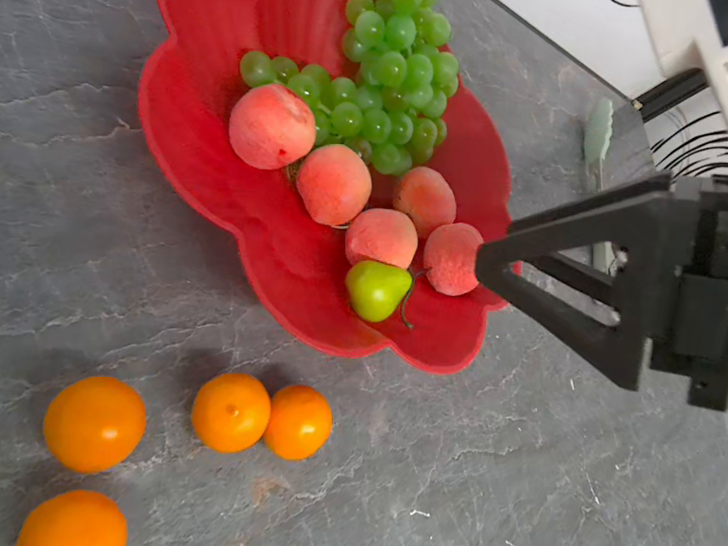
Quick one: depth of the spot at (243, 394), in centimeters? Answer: 24.6 centimeters
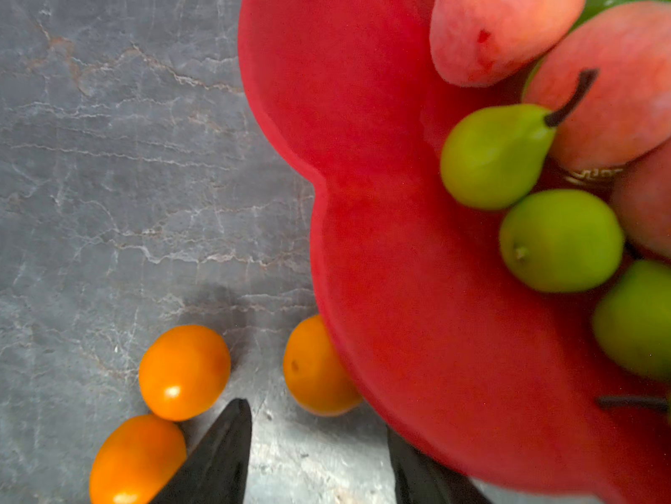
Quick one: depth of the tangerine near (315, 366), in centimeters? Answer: 9.3 centimeters
